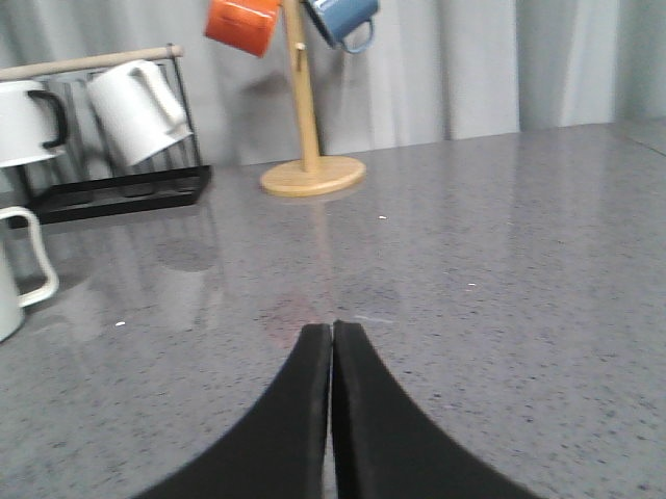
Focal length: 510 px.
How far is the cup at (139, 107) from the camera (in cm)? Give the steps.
Physical size ≈ 8.4 cm
Edge pixels: (103, 126), (171, 92)
Size in the image = √((171 − 103)² + (126 − 92)²) = 76 px
Distance from the camera = focal length × physical size ÷ size in the image = 510 × 8.4 ÷ 76 = 56.4 cm
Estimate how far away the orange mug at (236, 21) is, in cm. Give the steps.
Physical size ≈ 7.3 cm
Edge pixels: (208, 16), (274, 29)
Size in the image = √((274 − 208)² + (29 − 16)²) = 67 px
Distance from the camera = focal length × physical size ÷ size in the image = 510 × 7.3 ÷ 67 = 55.6 cm
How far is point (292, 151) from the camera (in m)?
0.78
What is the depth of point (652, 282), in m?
0.34
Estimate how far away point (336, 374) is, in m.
0.09
